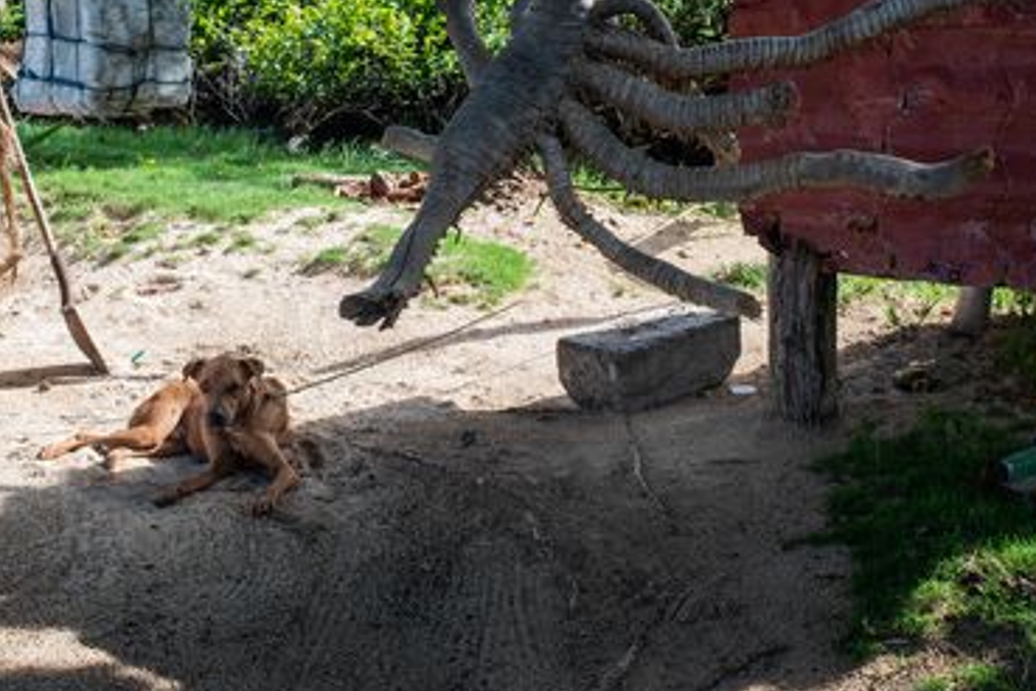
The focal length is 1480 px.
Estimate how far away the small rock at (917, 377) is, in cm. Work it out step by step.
Opposite edges: (892, 384), (942, 381)
Actual size: about 27.0 cm
Apparent size = sqrt((942 - 892)^2 + (384 - 381)^2) = 50 px
Depth = focal length * actual size / apparent size = 1480 * 27.0 / 50 = 799.2 cm
